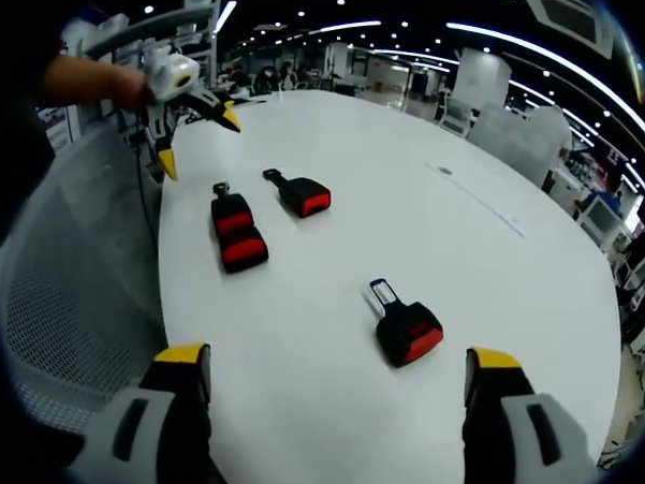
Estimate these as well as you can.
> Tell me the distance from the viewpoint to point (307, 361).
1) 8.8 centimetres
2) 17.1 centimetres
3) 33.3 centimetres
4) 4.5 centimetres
2
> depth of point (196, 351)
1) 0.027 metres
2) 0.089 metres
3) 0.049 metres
2
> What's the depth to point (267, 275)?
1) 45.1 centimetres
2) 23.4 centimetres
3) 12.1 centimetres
2
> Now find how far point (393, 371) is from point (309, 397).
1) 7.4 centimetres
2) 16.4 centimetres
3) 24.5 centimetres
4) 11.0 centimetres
1
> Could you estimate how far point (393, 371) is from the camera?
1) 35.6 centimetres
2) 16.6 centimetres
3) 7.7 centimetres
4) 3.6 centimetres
2
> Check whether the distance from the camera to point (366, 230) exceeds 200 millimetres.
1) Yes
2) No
1
